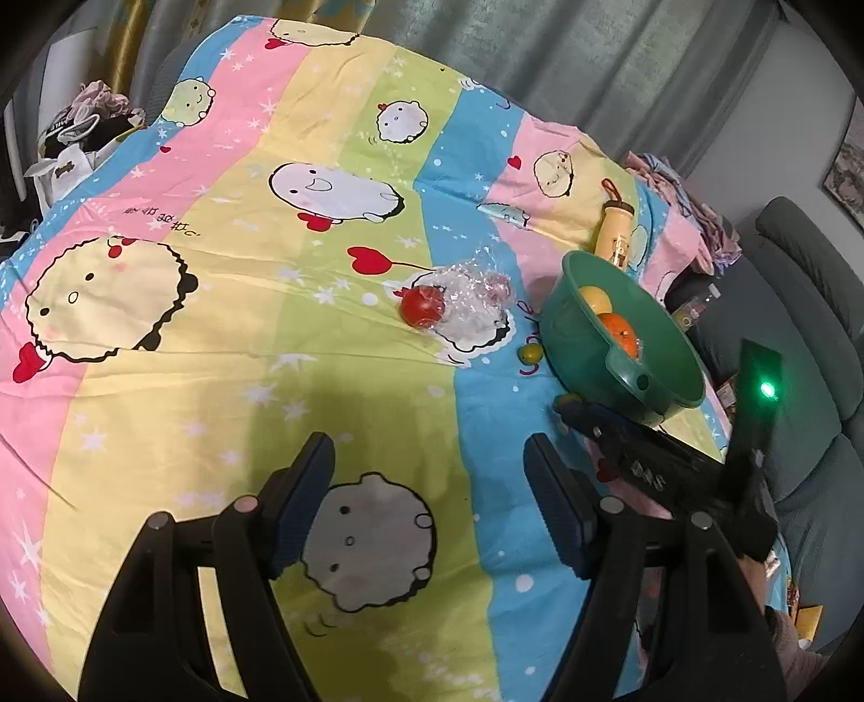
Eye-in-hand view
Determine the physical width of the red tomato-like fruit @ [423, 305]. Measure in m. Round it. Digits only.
0.03
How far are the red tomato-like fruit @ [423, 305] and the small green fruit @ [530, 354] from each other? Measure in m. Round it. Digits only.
0.10
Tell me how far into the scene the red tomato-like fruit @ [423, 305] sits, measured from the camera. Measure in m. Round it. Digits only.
0.24
